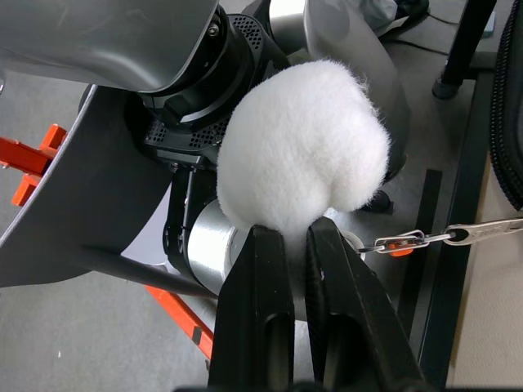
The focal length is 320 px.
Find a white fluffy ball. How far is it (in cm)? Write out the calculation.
Position in the image: (304, 151)
Edge pixels: (224, 138), (353, 210)
Size in pixels = sqrt((353 - 224)^2 + (210 - 138)^2) = 148 px
Real size: about 4.1 cm
Distance from the camera = focal length * real size / size in pixels = 320 * 4.1 / 148 = 8.9 cm
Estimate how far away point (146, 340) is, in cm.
90.7
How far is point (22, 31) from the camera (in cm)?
12.7
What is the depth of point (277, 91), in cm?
8.3
